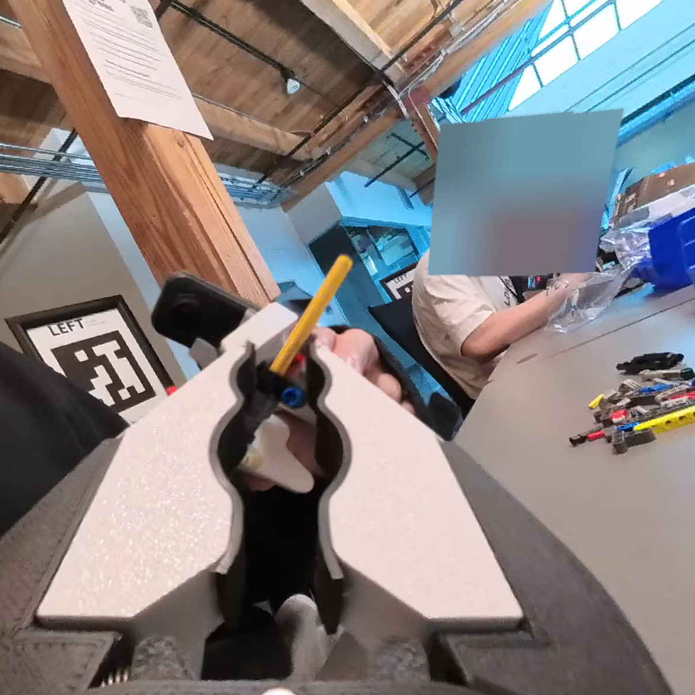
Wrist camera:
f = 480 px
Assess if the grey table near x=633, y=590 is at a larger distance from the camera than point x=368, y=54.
no
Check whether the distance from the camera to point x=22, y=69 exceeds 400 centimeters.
no
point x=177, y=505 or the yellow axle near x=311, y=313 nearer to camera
That's point x=177, y=505.
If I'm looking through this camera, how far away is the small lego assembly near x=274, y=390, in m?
The camera is 0.145 meters from the small lego assembly near x=274, y=390.
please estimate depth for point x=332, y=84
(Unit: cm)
500.9 centimeters.
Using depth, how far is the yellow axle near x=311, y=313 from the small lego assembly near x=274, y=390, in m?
My estimate is 0.027 meters.
